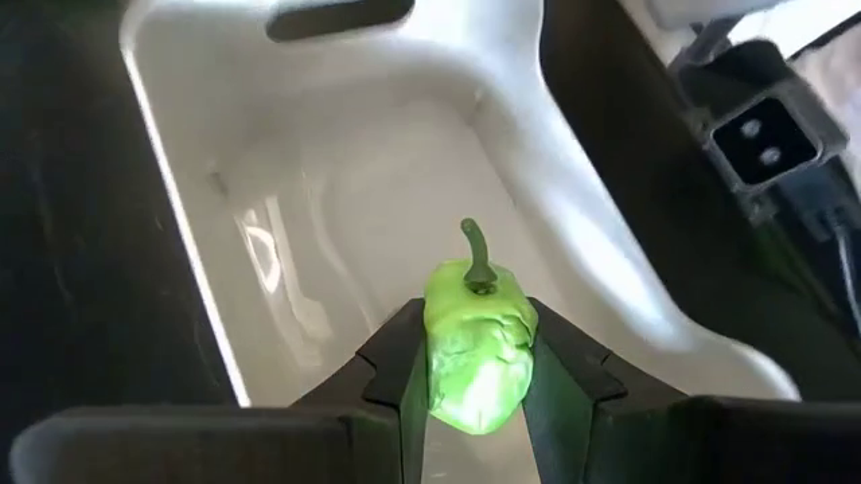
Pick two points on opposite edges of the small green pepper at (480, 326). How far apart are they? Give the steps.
True span ≈ 2.2 cm
Endpoints: (425, 326), (536, 326)
Apparent span = 536 − 425 = 111 px
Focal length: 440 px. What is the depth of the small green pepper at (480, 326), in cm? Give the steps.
Distance from the camera = focal length × true span / apparent span = 440 × 2.2 / 111 = 8.7 cm
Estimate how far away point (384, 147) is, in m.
0.208
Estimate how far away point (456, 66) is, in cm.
19.9
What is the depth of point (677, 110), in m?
0.272
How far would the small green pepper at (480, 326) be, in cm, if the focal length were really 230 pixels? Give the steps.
Distance from the camera = focal length × true span / apparent span = 230 × 2.2 / 111 = 4.6 cm
